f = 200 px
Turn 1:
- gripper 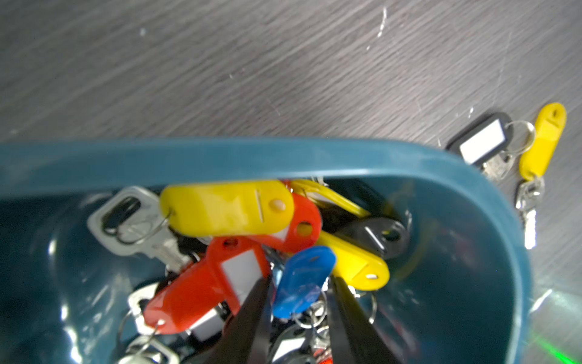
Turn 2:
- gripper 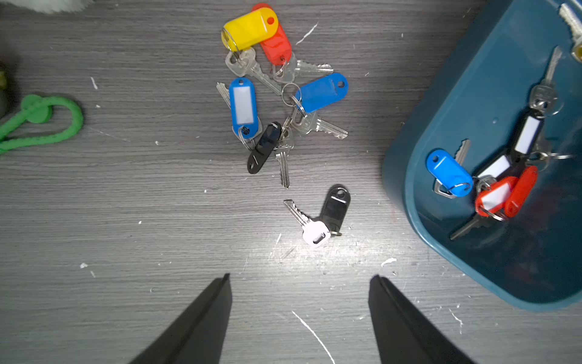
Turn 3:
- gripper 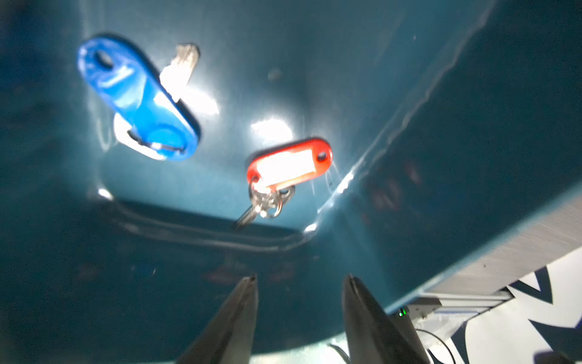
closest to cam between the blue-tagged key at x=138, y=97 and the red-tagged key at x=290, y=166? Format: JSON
{"result": "blue-tagged key"}

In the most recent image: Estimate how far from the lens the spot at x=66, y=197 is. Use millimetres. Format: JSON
{"result_mm": 91}

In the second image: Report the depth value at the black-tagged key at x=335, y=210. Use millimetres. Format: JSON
{"result_mm": 193}

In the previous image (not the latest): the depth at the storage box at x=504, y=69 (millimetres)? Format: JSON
{"result_mm": 181}

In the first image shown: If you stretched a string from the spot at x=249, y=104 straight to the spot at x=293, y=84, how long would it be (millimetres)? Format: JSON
{"result_mm": 21}

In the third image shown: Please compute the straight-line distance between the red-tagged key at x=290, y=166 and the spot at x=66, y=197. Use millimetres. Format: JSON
{"result_mm": 103}

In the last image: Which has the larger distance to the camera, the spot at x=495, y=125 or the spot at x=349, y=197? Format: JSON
{"result": "spot at x=349, y=197"}

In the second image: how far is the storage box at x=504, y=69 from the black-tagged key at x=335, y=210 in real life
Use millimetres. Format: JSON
{"result_mm": 191}

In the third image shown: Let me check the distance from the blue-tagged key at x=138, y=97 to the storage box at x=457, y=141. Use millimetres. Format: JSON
{"result_mm": 131}

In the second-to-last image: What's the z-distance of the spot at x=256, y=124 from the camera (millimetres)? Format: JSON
{"result_mm": 179}

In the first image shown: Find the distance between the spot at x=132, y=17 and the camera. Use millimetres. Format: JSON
{"result_mm": 72}

